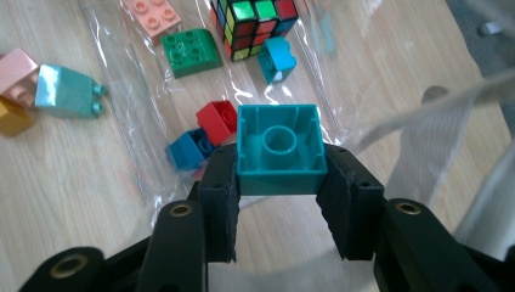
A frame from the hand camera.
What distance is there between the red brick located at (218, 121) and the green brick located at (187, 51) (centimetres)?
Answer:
The distance is about 6.9 centimetres.
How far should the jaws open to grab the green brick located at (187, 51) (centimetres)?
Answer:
Approximately 4.5 centimetres.
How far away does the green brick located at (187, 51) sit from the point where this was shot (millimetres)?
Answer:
228 millimetres.
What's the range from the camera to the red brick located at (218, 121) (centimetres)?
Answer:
Somewhere near 21.2 centimetres.
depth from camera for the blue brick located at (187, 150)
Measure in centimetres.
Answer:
Roughly 20.8 centimetres.
